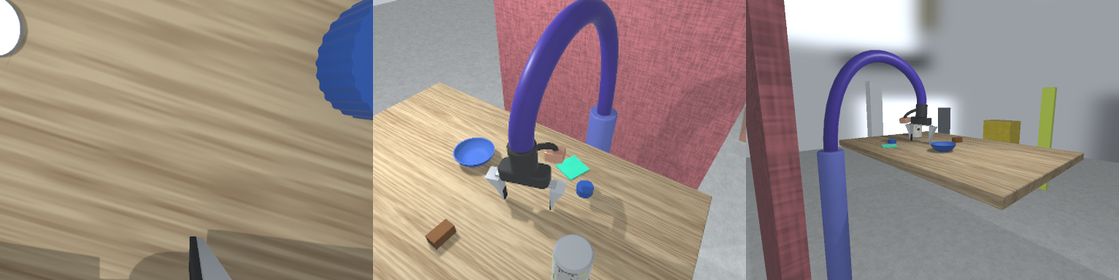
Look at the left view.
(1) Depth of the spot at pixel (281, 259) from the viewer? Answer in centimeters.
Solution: Looks like 11.5 cm.
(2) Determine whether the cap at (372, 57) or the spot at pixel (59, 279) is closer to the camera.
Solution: The cap at (372, 57) is nearer the lens.
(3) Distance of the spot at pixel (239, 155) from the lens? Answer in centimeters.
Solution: Approximately 10.6 cm.
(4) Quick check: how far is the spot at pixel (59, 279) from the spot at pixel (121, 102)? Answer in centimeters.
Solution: I'd say 8.0 cm.
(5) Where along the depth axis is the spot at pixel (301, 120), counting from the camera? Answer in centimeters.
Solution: It's 10.6 cm away.
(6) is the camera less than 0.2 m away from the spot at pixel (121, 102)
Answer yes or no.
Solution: yes
